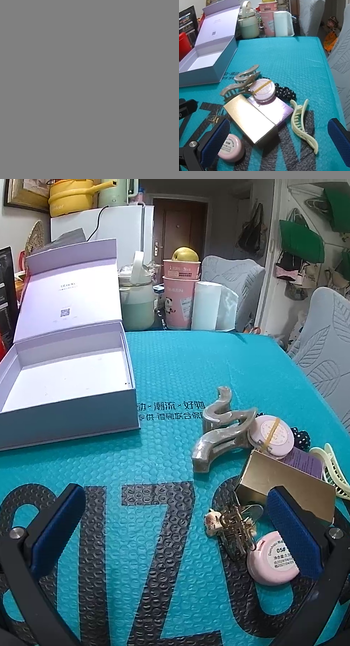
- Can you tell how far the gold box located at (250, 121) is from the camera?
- Measured from the camera, the gold box located at (250, 121) is 18.1 centimetres away.
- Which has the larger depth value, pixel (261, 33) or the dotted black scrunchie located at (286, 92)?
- In this photo, of pixel (261, 33) and the dotted black scrunchie located at (286, 92), the more distant one is pixel (261, 33).
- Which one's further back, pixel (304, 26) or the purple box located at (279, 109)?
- Between pixel (304, 26) and the purple box located at (279, 109), the greater distance from the camera belongs to pixel (304, 26).
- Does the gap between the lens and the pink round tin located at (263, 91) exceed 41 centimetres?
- Nope.
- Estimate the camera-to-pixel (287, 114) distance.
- The z-distance from the camera to pixel (287, 114) is 20.4 centimetres.
